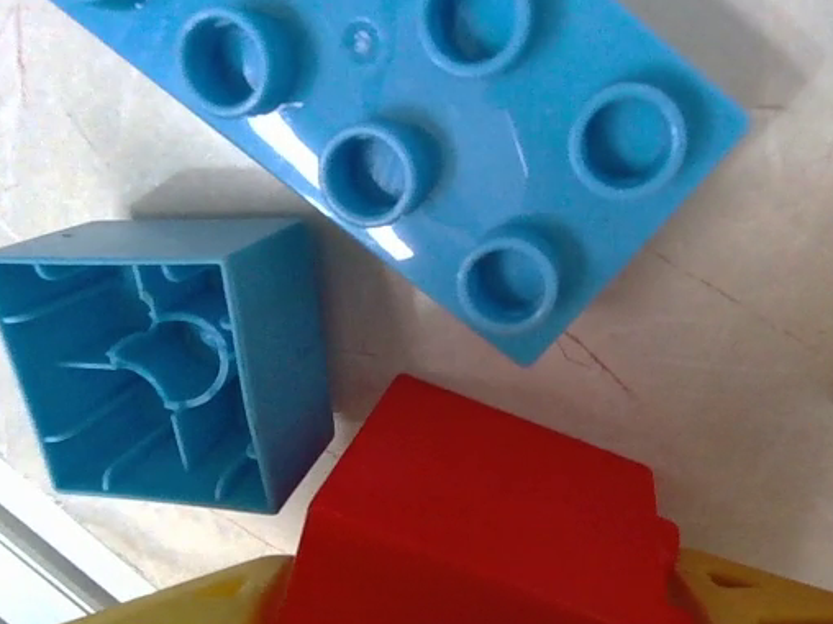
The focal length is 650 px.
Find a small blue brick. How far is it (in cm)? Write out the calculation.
Location: (166, 344)
Edges: (20, 386), (323, 351)
Span in pixels = √((323 - 20)² + (386 - 351)²) = 305 px
Actual span ≈ 3.6 cm
Depth = focal length · actual span / span in pixels = 650 · 3.6 / 305 = 7.7 cm
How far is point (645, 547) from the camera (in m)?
0.07
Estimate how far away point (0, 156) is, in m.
0.09
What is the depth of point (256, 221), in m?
0.08
